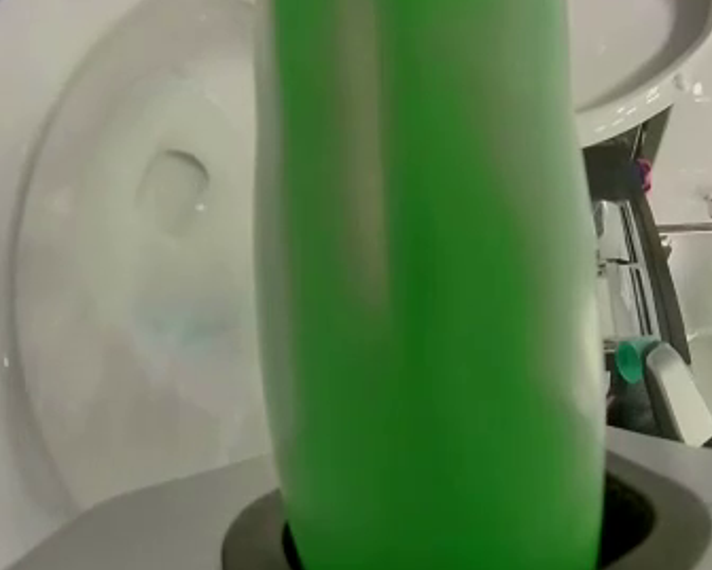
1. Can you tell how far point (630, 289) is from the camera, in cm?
39.9
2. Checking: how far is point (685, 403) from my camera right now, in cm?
11.9
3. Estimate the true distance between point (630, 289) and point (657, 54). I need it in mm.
374
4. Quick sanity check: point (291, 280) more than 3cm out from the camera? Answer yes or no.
Yes.
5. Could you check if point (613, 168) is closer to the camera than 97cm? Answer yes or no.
Yes.
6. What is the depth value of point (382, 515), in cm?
5.4
